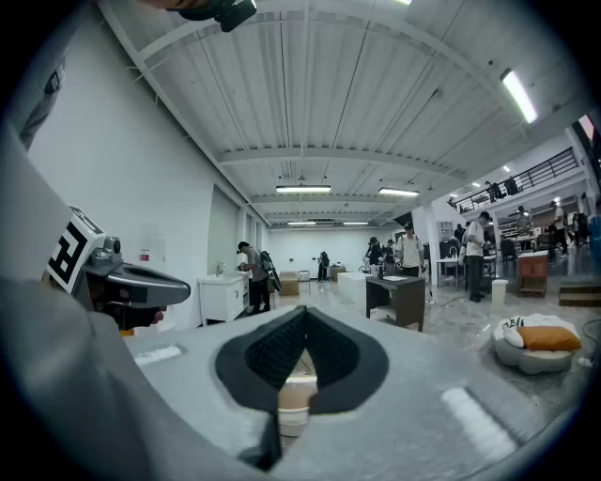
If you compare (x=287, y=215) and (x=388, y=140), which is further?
(x=287, y=215)

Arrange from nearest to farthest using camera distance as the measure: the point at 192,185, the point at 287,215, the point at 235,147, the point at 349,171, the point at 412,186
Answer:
the point at 192,185
the point at 235,147
the point at 349,171
the point at 412,186
the point at 287,215

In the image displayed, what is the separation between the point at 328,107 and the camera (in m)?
1.44

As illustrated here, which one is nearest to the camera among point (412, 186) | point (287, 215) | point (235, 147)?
point (235, 147)

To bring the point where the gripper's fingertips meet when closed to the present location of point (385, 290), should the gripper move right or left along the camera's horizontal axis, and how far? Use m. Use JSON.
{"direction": "right", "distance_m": 1.407}

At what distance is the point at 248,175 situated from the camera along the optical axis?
113.57 inches

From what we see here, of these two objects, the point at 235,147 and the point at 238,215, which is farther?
the point at 238,215

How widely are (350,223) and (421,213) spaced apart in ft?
8.69

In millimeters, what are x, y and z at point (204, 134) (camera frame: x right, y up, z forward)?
(-1469, 1481, 1574)

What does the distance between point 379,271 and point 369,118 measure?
2.17 meters

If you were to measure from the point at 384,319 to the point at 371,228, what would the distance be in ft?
12.86

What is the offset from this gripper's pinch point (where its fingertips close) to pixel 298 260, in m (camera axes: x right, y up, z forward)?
(-0.208, -0.863, 4.972)

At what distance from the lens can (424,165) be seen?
226.9cm

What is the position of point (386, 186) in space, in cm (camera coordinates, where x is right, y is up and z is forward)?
(227.9, 135.6, 350.9)

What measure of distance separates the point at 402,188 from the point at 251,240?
195.67 inches

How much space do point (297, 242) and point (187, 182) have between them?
3.95 meters

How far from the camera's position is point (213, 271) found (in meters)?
2.47

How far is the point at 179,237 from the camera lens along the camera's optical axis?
60.08 inches

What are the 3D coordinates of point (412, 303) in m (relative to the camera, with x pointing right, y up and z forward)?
(1.348, -0.852, 1.412)

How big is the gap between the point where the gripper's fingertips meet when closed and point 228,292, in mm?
2265

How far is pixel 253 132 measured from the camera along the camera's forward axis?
1.80m

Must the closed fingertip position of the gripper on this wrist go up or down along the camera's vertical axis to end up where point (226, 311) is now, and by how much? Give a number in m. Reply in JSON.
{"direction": "down", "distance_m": 1.068}

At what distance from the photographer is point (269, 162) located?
2.55 meters

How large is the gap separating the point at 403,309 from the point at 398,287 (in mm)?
294

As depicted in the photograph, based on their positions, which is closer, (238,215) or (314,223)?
(238,215)

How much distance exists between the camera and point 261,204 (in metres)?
4.35

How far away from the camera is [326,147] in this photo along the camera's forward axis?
2185mm
